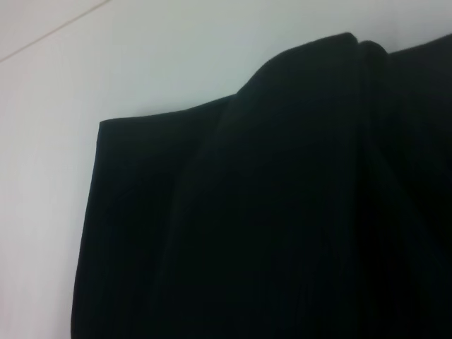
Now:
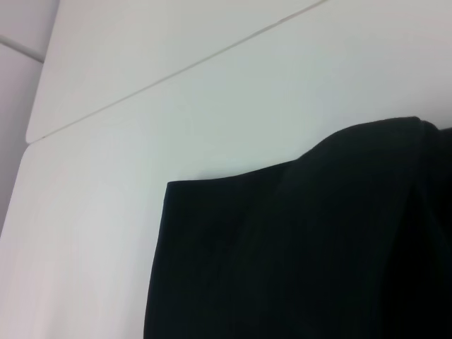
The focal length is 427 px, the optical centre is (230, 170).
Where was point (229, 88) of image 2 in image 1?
[168, 17]
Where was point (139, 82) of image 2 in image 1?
[69, 13]
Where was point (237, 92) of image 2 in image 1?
[177, 20]
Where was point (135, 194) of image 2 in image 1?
[68, 138]
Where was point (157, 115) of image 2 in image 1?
[90, 50]
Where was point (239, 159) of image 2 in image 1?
[180, 96]
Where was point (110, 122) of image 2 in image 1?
[39, 59]
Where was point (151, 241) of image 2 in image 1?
[86, 189]
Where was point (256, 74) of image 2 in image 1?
out of view
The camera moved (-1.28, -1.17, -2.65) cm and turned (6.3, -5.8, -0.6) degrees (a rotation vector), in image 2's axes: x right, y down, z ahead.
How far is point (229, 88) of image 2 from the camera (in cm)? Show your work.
Match in image 1: (168, 17)
Lens distortion: small
Without the rotation = (168, 17) rotated by (-6.3, 5.8, 0.6) degrees = (214, 69)
Parallax in y = 69 − 88 = -19 px
Pixels from centre = 69 − 170 = -101 px
Depth = (focal length × move down − pixels from centre × move ahead) / parallax = (427 × (-1.17) − (-101) × (-2.65)) / (-19) = (-499.59 − 267.65) / (-19) = -767.24 / (-19) = 40.4 cm
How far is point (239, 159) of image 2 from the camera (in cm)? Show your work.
Match in image 1: (180, 96)
Lens distortion: small
Without the rotation = (180, 96) rotated by (-6.3, 5.8, 0.6) degrees = (224, 144)
Parallax in x = 224 − 239 = -15 px
Pixels from centre = 224 − 230 = -6 px
Depth = (focal length × move right − pixels from centre × move ahead) / parallax = (427 × (-1.28) − (-6) × (-2.65)) / (-15) = (-546.56 − 15.9) / (-15) = -562.46 / (-15) = 37.5 cm
